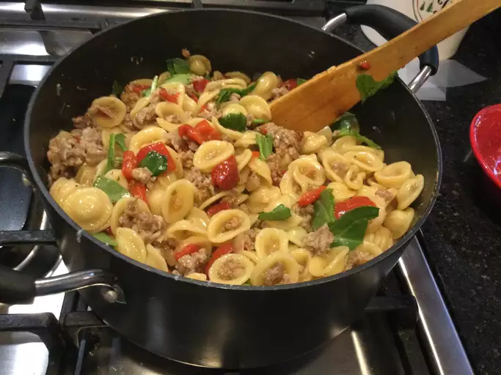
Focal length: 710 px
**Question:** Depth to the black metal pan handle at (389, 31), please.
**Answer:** roughly 572 mm

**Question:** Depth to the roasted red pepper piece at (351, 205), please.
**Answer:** roughly 529 mm

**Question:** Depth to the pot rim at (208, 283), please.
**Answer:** roughly 405 mm

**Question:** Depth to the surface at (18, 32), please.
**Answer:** roughly 662 mm

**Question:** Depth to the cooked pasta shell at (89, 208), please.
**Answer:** roughly 488 mm

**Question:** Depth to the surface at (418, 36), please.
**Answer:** roughly 533 mm

